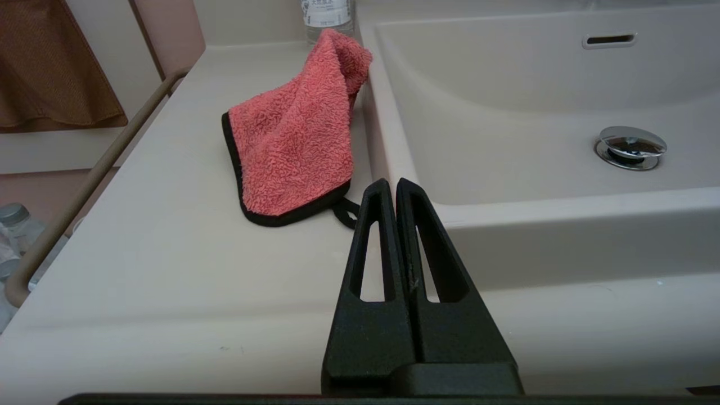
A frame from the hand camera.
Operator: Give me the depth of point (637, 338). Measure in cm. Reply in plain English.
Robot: Estimated at 19.3cm.
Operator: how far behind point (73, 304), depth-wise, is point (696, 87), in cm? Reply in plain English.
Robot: 24.9cm more distance.
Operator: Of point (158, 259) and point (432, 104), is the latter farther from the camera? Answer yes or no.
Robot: Yes
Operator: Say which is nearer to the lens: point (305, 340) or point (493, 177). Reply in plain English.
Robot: Should be point (305, 340).
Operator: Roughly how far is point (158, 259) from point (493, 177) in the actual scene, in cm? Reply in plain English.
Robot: About 30.4cm, straight-line.
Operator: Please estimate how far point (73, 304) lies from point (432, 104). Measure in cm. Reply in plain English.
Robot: Best guess: 40.9cm.
